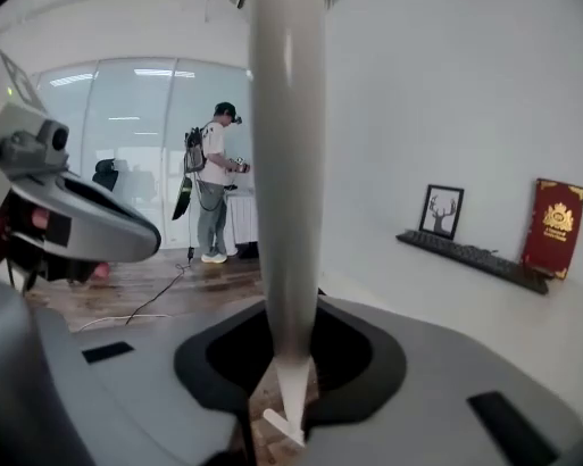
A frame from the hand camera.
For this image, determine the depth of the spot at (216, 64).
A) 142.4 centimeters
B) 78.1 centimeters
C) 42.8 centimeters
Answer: A) 142.4 centimeters
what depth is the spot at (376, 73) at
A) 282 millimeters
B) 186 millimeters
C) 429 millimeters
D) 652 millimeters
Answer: D) 652 millimeters
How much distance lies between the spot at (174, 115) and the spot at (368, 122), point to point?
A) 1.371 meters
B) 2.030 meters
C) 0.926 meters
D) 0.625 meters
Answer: B) 2.030 meters
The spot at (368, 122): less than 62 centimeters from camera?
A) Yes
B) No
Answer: B) No
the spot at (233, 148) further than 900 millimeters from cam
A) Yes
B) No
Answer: A) Yes
